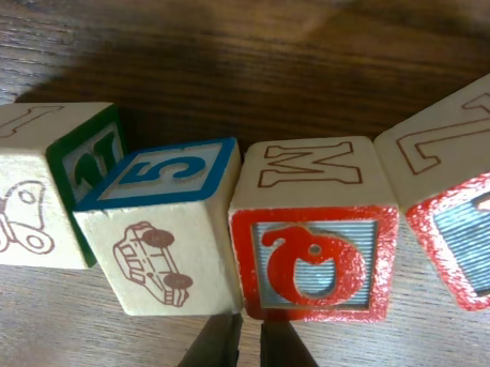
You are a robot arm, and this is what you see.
1. How far does the butterfly block located at (6, 167) lie from the point of view of this shot?
A) 19 mm
B) 35 mm
C) 127 mm
D) 67 mm
D)
2. Compute the lateral displacement of the butterfly block located at (6, 167) from the center of the fingertips.
A) right by 46 mm
B) left by 46 mm
B)
3. What vertical correction in the tool frame aligns the tool tip with the butterfly block located at (6, 167)?
A) down by 48 mm
B) up by 48 mm
B)
